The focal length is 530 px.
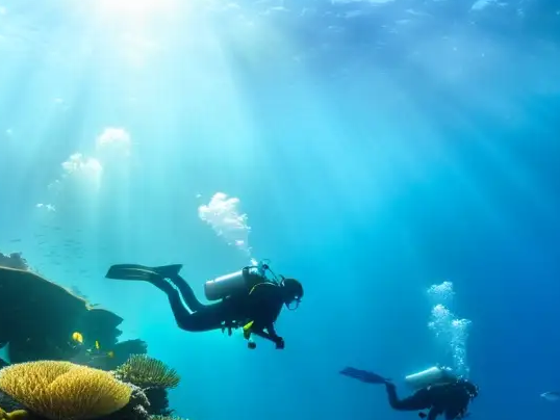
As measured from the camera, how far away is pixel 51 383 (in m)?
4.65

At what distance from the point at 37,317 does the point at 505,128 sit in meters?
36.9

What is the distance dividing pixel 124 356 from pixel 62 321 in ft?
9.58

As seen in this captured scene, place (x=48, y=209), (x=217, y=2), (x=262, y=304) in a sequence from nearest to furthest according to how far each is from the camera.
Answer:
(x=262, y=304) → (x=217, y=2) → (x=48, y=209)

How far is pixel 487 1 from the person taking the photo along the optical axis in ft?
86.4

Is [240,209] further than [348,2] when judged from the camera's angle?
Yes

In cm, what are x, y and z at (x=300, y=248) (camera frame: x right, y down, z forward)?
(228, 482, 6208)

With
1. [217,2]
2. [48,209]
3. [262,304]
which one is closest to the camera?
[262,304]

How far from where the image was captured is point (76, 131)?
3675cm

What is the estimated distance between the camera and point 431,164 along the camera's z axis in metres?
44.1

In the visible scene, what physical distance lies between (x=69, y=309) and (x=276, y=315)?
3994 mm

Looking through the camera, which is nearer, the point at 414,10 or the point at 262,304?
the point at 262,304

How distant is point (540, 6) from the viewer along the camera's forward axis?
1058 inches

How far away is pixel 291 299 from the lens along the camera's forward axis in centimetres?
906

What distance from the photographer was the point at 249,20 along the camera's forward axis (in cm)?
2660

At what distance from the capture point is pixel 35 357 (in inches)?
361

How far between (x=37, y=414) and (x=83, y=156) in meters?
37.6

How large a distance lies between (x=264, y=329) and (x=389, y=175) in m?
38.6

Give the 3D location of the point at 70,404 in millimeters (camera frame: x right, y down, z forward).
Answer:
(-1929, 1795, 4565)

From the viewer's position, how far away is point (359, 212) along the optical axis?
54.7m

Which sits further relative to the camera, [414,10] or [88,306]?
[414,10]

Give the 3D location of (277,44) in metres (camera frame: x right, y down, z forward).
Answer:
(-0.22, -8.40, 28.40)

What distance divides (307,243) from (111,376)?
5616 cm
